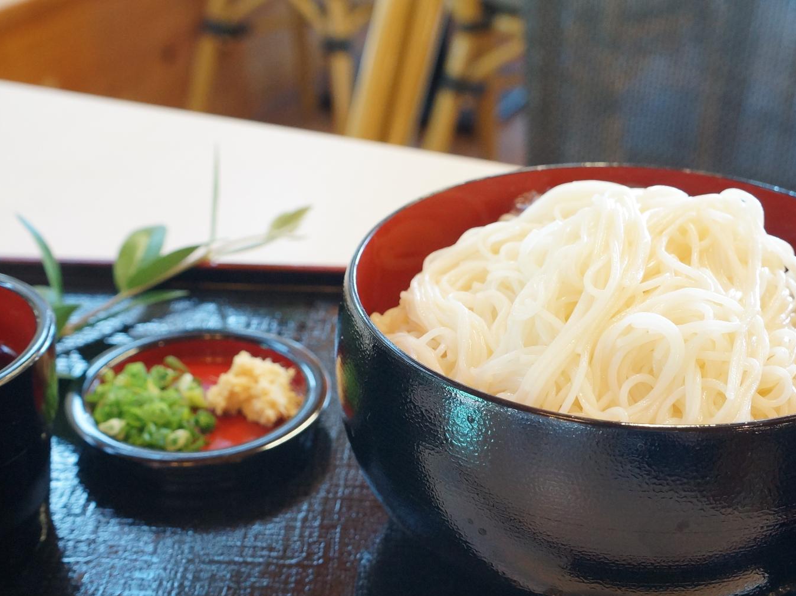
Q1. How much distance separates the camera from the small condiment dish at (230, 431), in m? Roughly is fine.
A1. Somewhere near 0.48 metres.

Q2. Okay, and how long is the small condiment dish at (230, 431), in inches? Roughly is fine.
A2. I'd say 3 inches.

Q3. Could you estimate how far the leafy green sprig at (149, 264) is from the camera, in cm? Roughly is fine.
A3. The camera is 53 centimetres from the leafy green sprig at (149, 264).

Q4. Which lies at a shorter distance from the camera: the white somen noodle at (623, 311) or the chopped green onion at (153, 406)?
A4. The white somen noodle is nearer.

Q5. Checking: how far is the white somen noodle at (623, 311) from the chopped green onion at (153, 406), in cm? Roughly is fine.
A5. roughly 15 centimetres

